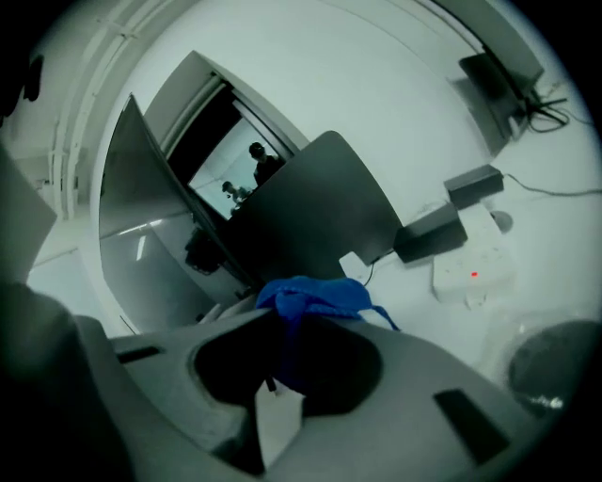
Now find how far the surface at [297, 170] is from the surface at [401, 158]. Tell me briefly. Around 247mm, point to point.
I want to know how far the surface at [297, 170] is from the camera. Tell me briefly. It's roughly 231mm from the lens.
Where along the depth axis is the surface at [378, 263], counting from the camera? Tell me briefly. I'd say 252mm.
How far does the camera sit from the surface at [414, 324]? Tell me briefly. I'd say 115mm.
